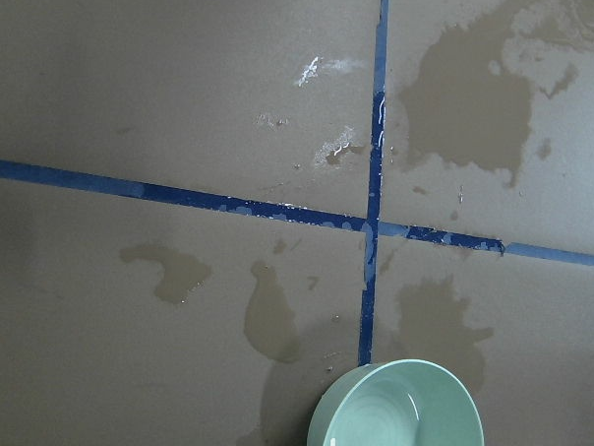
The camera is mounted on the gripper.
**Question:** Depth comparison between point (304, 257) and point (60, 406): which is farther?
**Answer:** Between point (304, 257) and point (60, 406), the one lying at greater depth is point (304, 257).

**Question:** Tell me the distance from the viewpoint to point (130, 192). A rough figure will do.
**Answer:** The photo places point (130, 192) at a depth of 0.27 meters.

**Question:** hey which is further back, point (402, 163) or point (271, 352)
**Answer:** Of point (402, 163) and point (271, 352), the one farther from the camera is point (402, 163).

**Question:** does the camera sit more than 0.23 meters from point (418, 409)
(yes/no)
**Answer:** Yes

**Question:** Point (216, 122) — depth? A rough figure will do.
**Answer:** The distance from the camera to point (216, 122) is 0.30 meters.

